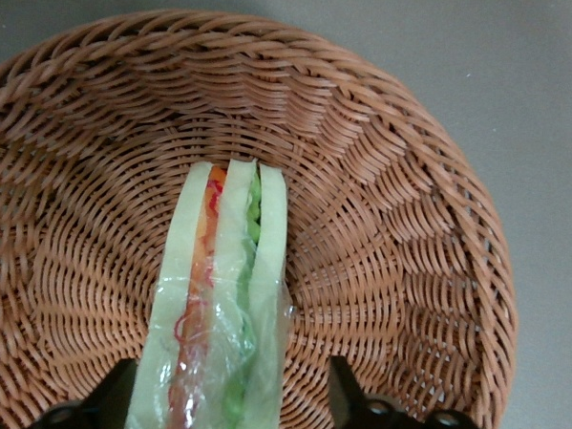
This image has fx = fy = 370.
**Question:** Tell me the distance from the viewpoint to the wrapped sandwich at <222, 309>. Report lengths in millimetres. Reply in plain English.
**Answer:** The wrapped sandwich at <222, 309> lies at roughly 135 millimetres from the camera.

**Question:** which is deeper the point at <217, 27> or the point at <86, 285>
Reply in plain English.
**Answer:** Ranking the point at <217, 27> and the point at <86, 285> by depth, the farther comes out as the point at <86, 285>.

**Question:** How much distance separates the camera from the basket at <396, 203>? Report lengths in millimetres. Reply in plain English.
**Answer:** The distance between the camera and the basket at <396, 203> comes out to 185 millimetres.

